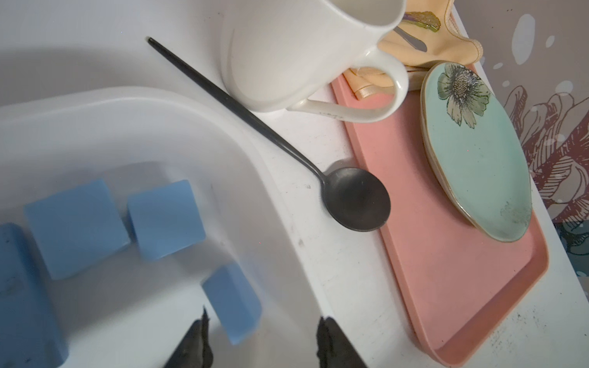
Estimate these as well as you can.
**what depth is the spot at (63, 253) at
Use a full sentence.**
In camera coordinates, the spot at (63, 253) has a depth of 9.3 centimetres.

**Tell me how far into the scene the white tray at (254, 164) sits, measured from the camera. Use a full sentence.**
In this image, the depth of the white tray at (254, 164) is roughly 11.4 centimetres.

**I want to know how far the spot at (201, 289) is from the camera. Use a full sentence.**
The range from the camera to the spot at (201, 289) is 14.5 centimetres.

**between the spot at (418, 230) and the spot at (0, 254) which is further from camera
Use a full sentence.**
Between the spot at (418, 230) and the spot at (0, 254), the one lying at greater depth is the spot at (418, 230).

